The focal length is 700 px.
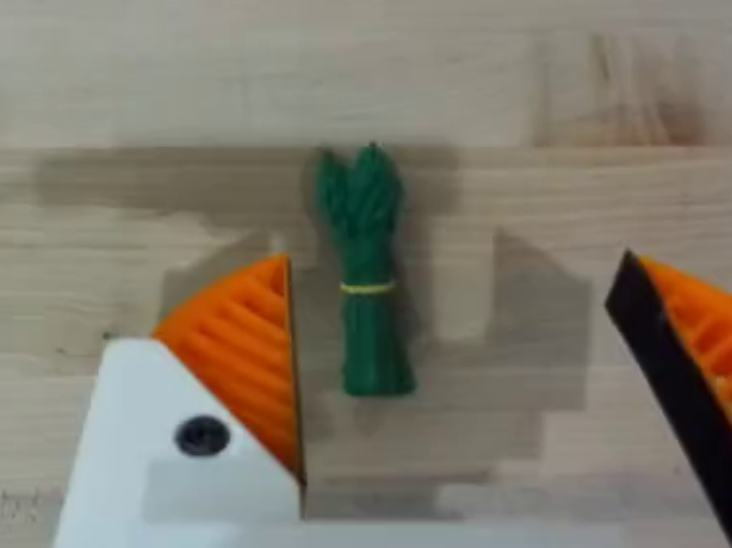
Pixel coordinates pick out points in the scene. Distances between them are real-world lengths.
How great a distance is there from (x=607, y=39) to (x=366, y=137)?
0.110 m

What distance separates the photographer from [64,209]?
0.239m

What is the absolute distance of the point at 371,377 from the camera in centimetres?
28.3

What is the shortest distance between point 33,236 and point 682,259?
0.284 m

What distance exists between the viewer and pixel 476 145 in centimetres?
29.3

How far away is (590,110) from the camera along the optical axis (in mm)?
307

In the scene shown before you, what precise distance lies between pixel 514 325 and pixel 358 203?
10.2 cm

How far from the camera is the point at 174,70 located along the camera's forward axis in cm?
24.1

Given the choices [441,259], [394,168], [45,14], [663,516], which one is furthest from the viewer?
[663,516]

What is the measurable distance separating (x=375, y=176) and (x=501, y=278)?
0.273 ft

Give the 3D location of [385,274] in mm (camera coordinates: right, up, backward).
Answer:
(7, 0, -276)

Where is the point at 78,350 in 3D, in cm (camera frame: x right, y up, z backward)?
(-10.8, -2.9, -25.3)

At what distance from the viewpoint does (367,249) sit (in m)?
0.272

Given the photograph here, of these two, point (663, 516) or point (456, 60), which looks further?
point (663, 516)

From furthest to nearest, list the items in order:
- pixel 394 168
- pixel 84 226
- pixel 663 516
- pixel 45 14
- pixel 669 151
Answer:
pixel 663 516 > pixel 669 151 > pixel 394 168 > pixel 84 226 > pixel 45 14

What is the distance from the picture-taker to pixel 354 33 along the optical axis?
0.262 meters

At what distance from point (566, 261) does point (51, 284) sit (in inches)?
8.56

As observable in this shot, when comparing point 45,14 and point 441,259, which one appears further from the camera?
point 441,259

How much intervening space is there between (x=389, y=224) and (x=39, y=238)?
12.9cm

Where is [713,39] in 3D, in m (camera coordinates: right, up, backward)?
(0.147, 0.100, -0.320)

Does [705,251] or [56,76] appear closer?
[56,76]

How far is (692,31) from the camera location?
31.5cm

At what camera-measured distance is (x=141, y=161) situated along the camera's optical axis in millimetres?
245
